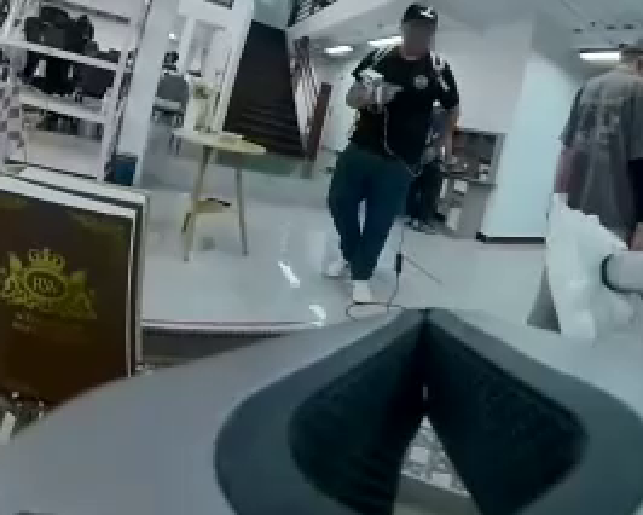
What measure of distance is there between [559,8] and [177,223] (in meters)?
4.19

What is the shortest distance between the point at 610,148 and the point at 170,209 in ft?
9.84

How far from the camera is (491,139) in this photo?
367.8 centimetres

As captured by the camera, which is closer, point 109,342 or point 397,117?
point 109,342

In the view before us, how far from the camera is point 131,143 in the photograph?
3.12 metres

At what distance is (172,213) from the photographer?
2.88 m

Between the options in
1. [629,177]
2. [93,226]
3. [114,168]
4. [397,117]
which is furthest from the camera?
[114,168]

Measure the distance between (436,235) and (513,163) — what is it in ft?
4.02

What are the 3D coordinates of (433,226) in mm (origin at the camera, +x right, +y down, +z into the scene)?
(1328, -338, 4277)

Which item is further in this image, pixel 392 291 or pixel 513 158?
pixel 513 158

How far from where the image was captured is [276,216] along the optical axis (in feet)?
11.17

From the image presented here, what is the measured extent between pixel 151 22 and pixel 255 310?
261.1cm

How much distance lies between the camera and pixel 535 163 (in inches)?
145.60

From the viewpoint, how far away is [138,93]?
9.733ft

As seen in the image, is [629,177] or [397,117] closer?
[629,177]

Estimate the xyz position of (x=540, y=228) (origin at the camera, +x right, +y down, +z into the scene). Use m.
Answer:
(2.729, -0.232, 4.123)

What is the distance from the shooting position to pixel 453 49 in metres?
4.00

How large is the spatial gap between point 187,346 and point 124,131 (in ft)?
10.34

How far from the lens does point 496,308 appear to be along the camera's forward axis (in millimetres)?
2428

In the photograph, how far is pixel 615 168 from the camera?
1.13 metres

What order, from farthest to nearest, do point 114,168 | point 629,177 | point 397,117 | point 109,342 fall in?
point 114,168
point 397,117
point 629,177
point 109,342

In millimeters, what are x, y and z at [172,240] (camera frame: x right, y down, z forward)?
(-974, -78, 2479)

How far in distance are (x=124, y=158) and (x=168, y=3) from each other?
139.0 centimetres
